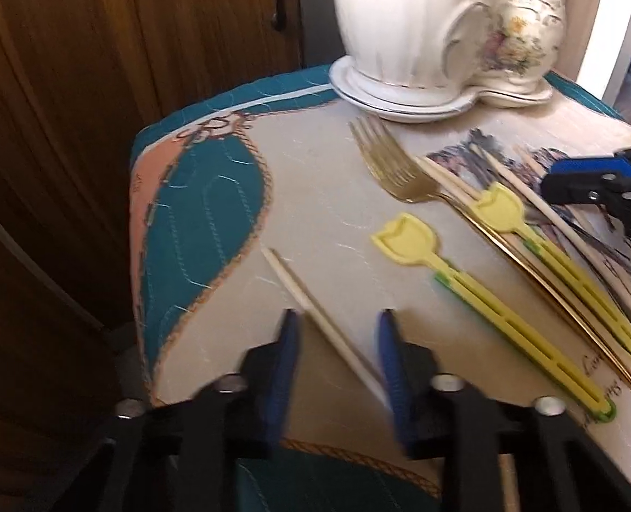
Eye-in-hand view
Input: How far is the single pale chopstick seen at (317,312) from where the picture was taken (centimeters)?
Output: Approximately 13.3 cm.
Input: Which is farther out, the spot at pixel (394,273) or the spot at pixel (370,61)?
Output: The spot at pixel (370,61).
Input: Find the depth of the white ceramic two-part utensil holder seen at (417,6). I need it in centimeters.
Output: Approximately 12.4 cm.
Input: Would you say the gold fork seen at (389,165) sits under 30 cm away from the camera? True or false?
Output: True.
